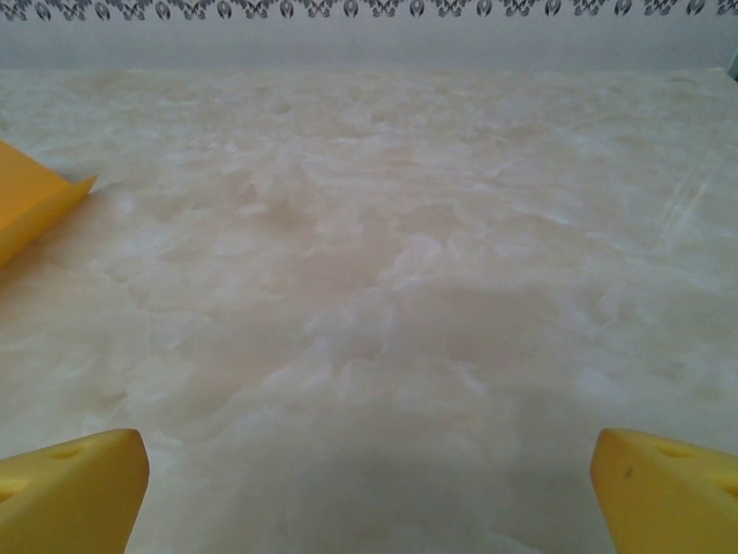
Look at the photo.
[INFO] farther of the paper @ [29, 202] and pixel [710, 376]: paper @ [29, 202]
[INFO] extra depth of pixel [527, 223] over pixel [501, 477] (meters): 0.096
[INFO] depth of pixel [660, 284] (meters): 0.218
